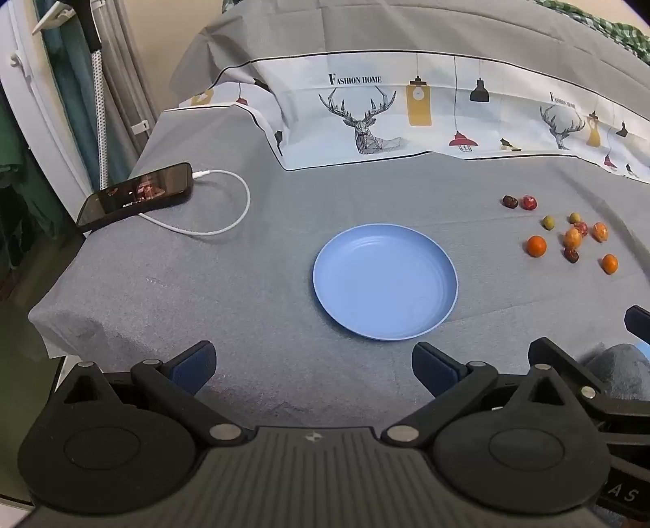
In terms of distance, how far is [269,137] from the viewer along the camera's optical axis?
561mm

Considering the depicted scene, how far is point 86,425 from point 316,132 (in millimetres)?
708

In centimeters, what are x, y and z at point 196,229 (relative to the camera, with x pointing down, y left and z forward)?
(-4.7, 13.5, 31.7)

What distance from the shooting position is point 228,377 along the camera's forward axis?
0.842 ft

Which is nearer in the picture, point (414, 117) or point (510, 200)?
point (510, 200)

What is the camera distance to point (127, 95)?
0.628 metres

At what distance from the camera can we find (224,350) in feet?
0.895

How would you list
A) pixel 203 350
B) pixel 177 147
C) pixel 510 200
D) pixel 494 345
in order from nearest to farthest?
1. pixel 203 350
2. pixel 494 345
3. pixel 177 147
4. pixel 510 200

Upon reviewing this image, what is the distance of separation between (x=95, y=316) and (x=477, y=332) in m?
0.440

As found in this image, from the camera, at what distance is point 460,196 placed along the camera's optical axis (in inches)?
20.61

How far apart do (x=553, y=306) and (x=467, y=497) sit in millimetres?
462

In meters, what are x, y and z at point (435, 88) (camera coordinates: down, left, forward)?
(-0.446, -0.290, 0.600)

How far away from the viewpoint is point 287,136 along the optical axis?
2.115 feet

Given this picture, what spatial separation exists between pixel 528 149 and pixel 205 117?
77.0 centimetres

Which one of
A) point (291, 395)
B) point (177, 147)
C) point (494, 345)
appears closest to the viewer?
point (291, 395)

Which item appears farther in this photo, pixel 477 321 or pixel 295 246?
pixel 295 246

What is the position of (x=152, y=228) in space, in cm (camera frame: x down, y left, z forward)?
(-4.8, 18.2, 29.9)

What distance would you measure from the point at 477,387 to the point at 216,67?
2.687ft

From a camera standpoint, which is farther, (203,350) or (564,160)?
(564,160)

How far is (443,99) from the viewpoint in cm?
61.5

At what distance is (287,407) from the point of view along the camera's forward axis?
0.874 feet

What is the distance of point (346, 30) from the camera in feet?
1.752

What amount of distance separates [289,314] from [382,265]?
154 mm
